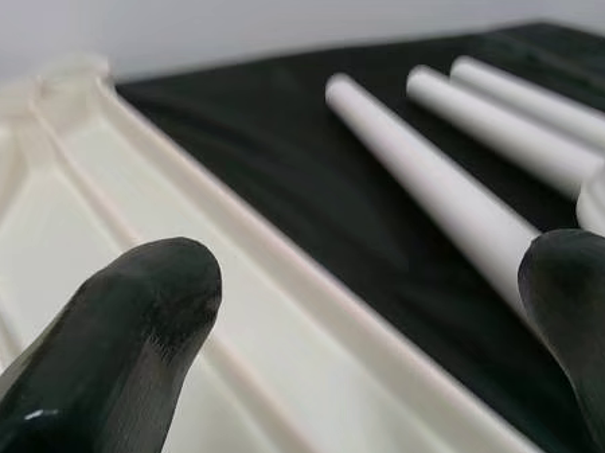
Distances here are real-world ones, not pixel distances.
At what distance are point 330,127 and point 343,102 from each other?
0.02 m

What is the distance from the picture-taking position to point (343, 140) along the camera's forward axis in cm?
40.8

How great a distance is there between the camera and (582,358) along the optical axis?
82 mm

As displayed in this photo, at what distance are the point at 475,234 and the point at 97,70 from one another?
34.8cm

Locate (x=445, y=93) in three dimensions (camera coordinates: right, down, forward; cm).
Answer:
(11.7, -10.8, 43.8)

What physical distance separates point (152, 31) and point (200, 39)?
0.141 ft

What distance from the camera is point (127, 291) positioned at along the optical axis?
0.245 ft

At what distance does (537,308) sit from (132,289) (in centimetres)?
6.9

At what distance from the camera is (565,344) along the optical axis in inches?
3.45

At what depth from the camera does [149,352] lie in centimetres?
7.1

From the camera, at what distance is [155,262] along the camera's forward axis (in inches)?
3.40

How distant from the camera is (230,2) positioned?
483 millimetres

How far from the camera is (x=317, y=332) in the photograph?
8.64 inches

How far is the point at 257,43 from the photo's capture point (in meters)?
0.51

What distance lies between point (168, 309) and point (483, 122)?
0.36 meters

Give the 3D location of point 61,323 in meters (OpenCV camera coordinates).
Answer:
(-0.030, 0.012, 0.069)

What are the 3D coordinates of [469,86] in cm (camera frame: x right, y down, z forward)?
(15.1, -12.5, 48.3)

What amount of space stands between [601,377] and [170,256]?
6.9cm
